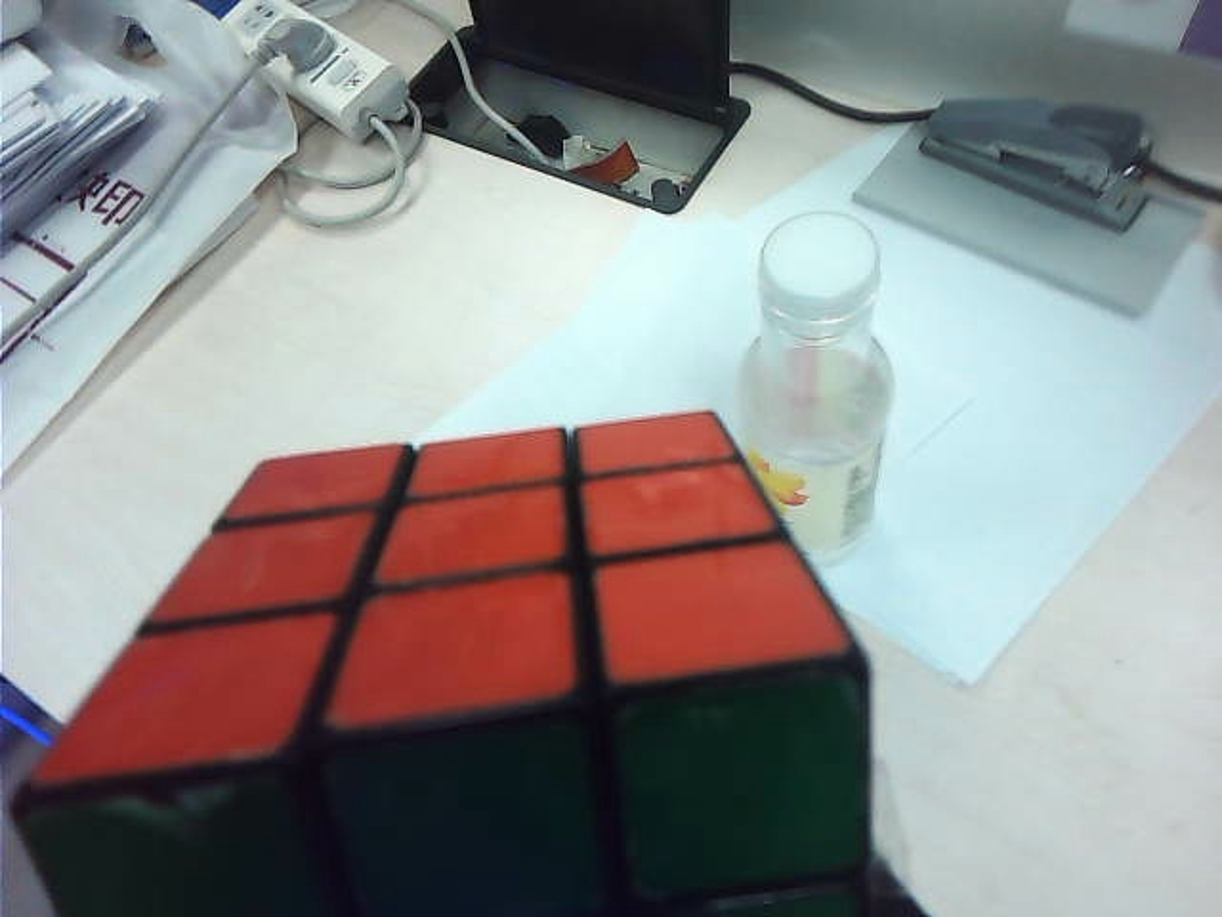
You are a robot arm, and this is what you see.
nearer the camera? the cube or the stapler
The cube.

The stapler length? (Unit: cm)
12.5 centimeters.

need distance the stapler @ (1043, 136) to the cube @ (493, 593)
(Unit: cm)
53.7 centimeters.

